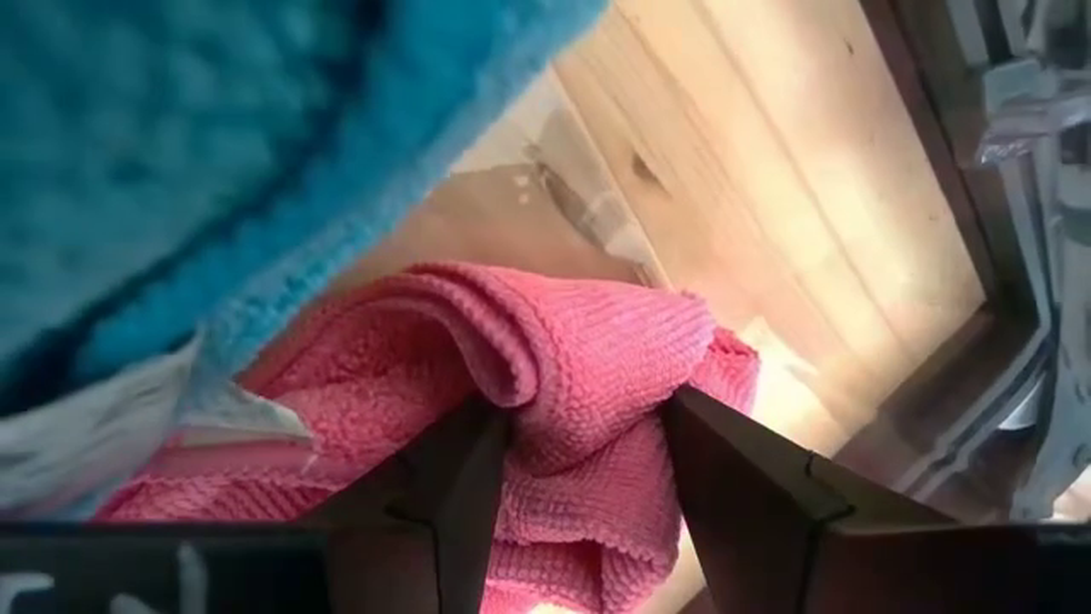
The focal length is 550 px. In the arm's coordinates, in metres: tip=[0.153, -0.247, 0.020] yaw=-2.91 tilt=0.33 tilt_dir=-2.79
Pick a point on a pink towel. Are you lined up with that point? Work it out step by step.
Pink towel: pixel (580, 365)
Where the gripper would land: (596, 405)
Offset right in the picture: about -0.009 m
Offset up in the picture: about 0.015 m
Picture right, in the arm's axes = (cos(yaw), sin(yaw)) = (cos(-2.91), sin(-2.91)) = (-0.973, -0.230)
Picture up, in the arm's axes = (-sin(yaw), cos(yaw)) = (0.230, -0.973)
Move = offset right * picture right + offset up * picture up = -0.009 * (-0.973, -0.230) + 0.015 * (0.230, -0.973) = (0.012, -0.013) m
Goal = tip + move = (0.153, -0.247) + (0.012, -0.013) = (0.165, -0.260) m
Distance to move = sqrt(0.012^2 + (-0.013)^2) = 0.018 m
Lined up (within 0.02 m)? 0.018 < 0.02, so yes
